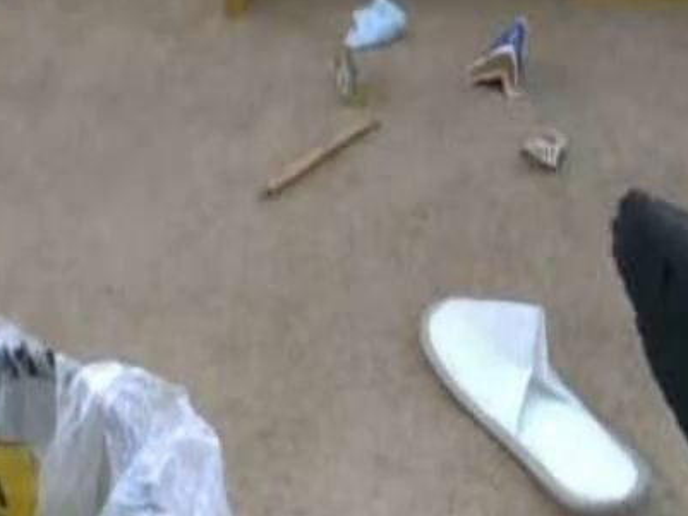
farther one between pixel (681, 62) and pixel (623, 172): pixel (681, 62)
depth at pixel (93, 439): 41cm
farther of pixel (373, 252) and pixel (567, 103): pixel (567, 103)
